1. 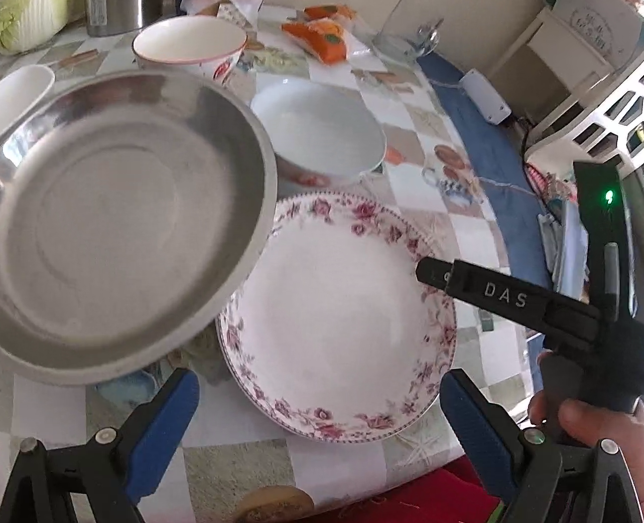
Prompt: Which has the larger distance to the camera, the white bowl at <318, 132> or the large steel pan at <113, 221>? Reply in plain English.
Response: Checking the white bowl at <318, 132> against the large steel pan at <113, 221>, the farther from the camera turns out to be the white bowl.

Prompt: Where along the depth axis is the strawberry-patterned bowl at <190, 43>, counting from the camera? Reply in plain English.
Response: The depth of the strawberry-patterned bowl at <190, 43> is 10.0 inches.

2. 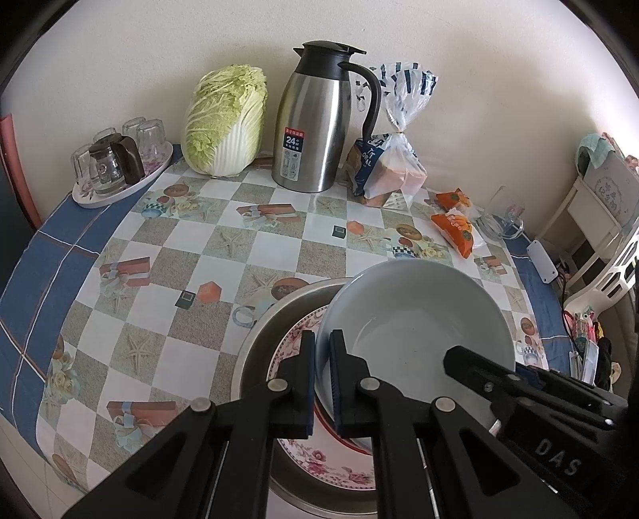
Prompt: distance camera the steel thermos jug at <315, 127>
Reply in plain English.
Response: The distance between the lens and the steel thermos jug at <315, 127> is 13.4 inches.

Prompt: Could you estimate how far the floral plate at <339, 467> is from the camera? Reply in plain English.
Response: The estimated depth of the floral plate at <339, 467> from the camera is 6.1 inches.

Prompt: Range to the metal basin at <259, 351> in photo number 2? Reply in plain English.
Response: Measured from the camera, the metal basin at <259, 351> in photo number 2 is 7.6 inches away.

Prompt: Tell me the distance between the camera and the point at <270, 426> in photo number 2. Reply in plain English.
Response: From where the picture was taken, the point at <270, 426> in photo number 2 is about 2.6 inches away.

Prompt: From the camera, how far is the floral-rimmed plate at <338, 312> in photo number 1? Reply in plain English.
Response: Looking through the camera, the floral-rimmed plate at <338, 312> in photo number 1 is about 8.7 inches away.

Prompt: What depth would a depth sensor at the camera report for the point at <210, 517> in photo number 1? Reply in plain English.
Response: Along the camera's viewing axis, the point at <210, 517> in photo number 1 is 5.4 inches out.

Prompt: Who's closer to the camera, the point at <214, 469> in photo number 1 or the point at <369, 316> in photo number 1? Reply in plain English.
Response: Of the point at <214, 469> in photo number 1 and the point at <369, 316> in photo number 1, the shallower in depth is the point at <214, 469> in photo number 1.

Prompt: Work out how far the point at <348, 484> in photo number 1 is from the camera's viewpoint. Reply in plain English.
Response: The point at <348, 484> in photo number 1 sits 6.8 inches from the camera.

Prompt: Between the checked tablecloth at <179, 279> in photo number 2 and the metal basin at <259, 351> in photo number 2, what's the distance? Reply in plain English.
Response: Measured point to point, the checked tablecloth at <179, 279> in photo number 2 and the metal basin at <259, 351> in photo number 2 are 6.5 inches apart.

